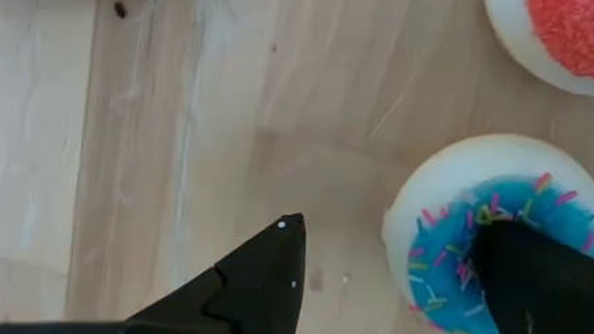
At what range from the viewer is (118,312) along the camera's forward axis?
0.458 feet

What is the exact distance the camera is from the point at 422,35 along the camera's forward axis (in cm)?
10.5

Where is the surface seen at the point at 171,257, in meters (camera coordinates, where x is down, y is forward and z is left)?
(0.026, 0.132, 0.035)

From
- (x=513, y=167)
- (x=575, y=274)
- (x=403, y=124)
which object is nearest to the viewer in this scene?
(x=575, y=274)

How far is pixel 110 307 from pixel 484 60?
0.418 ft

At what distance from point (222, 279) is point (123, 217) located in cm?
7.0

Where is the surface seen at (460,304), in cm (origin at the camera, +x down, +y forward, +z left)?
(3.1, 9.7, -3.7)

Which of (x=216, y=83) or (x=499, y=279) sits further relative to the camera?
(x=216, y=83)

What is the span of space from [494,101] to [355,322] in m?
0.072

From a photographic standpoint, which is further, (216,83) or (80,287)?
(80,287)

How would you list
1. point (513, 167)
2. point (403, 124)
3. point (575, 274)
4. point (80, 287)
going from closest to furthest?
point (575, 274) < point (513, 167) < point (403, 124) < point (80, 287)

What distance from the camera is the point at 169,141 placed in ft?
0.406

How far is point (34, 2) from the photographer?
119 millimetres

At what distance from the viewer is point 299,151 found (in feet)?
0.387

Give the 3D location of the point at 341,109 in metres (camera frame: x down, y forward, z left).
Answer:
(-0.015, 0.113, -0.012)

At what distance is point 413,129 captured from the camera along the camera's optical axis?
11.1cm

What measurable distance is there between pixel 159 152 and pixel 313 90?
0.151 ft

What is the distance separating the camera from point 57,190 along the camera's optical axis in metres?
0.134

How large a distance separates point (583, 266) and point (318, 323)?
0.255 ft

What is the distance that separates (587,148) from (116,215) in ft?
0.424

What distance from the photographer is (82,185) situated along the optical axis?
0.132m

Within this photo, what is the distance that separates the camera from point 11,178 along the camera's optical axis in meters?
0.136

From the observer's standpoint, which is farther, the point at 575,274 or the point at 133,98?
the point at 133,98
